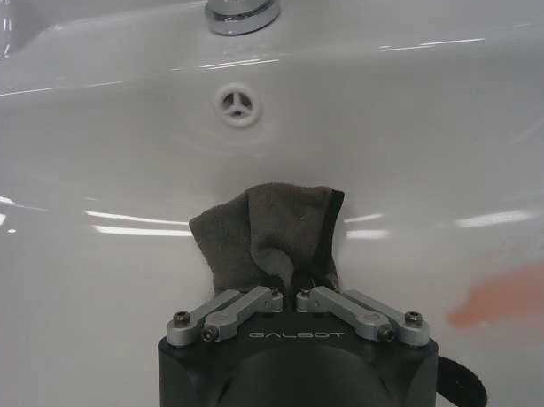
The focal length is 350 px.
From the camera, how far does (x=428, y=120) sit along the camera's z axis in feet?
0.66

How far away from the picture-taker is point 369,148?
0.708 feet

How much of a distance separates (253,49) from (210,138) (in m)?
0.06

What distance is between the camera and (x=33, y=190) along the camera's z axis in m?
0.27

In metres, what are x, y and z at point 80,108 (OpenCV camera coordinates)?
(-0.130, -0.065, 0.232)

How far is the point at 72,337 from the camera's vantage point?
249 mm

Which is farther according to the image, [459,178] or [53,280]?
[53,280]

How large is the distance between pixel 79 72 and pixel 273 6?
139mm

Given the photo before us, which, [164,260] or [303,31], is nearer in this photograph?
[303,31]

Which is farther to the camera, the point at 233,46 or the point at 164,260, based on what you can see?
the point at 164,260

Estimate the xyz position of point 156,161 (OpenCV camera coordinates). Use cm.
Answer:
(-8.2, -3.0, 24.5)

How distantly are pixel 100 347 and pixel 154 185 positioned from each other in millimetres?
122

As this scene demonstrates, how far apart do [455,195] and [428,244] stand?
0.04m

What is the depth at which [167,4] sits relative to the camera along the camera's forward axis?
26.2 cm

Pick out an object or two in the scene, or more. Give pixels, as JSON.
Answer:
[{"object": "towel", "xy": [265, 237]}]

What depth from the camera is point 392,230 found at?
237 mm

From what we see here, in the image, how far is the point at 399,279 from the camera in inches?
8.92

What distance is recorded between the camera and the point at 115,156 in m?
0.25
